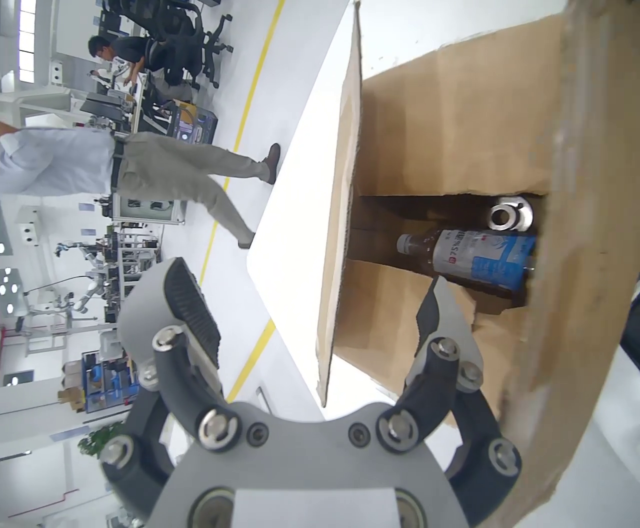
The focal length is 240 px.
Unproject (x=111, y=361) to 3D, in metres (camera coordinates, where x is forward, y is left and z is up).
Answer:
(4.291, 3.773, -1.801)

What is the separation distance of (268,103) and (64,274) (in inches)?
217.04

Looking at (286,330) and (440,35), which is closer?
(440,35)

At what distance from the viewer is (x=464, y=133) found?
0.173 meters

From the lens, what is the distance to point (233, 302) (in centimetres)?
231.2

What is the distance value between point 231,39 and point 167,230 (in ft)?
10.080

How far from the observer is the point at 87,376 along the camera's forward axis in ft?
14.148

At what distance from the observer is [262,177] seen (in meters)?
1.720

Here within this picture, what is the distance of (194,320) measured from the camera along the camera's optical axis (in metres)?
0.094

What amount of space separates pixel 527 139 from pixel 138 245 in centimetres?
573.9

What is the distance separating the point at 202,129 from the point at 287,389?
2644mm

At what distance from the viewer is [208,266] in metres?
2.767

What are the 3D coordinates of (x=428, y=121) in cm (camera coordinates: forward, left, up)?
(19.3, -9.7, 12.0)

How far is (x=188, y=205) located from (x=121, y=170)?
7.512ft

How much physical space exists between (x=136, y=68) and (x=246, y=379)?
11.356ft

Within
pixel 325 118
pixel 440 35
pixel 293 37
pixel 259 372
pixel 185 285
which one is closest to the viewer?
pixel 185 285

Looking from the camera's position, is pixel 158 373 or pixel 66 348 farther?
pixel 66 348

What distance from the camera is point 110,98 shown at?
8.182 feet

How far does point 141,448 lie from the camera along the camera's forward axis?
6.6 centimetres

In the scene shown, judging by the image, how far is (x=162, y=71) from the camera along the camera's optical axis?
263.6 centimetres

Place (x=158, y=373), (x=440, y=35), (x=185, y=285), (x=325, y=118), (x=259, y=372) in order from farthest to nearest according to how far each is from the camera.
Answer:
(x=259, y=372), (x=325, y=118), (x=440, y=35), (x=185, y=285), (x=158, y=373)

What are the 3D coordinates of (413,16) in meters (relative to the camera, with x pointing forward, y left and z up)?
(0.349, -0.163, 0.397)

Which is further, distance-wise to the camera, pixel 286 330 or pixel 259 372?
pixel 259 372
